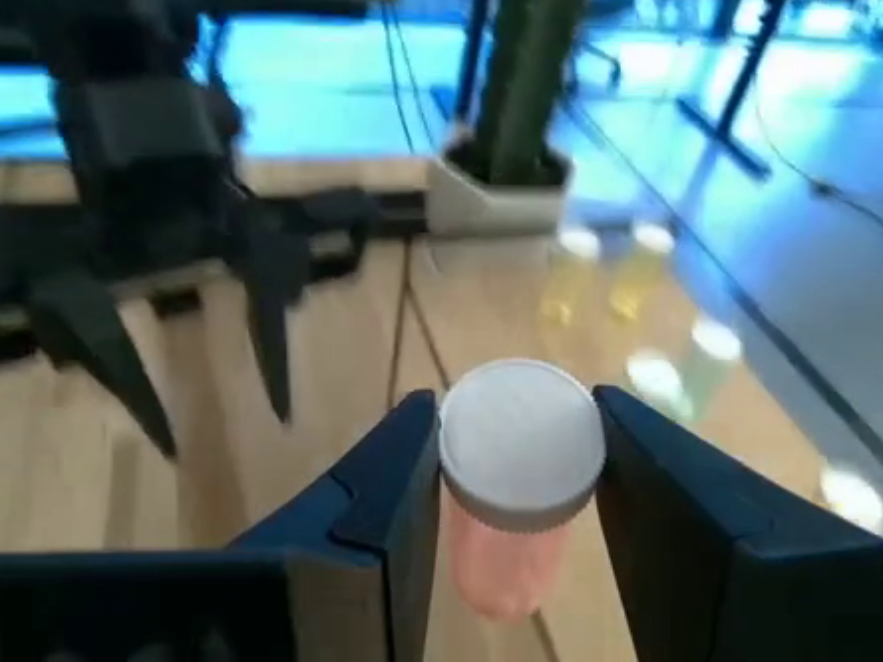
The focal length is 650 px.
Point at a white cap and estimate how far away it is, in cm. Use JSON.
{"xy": [522, 434], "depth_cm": 9.8}
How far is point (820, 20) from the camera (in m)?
4.27
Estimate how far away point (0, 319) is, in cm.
24.4
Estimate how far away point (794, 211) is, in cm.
272.0
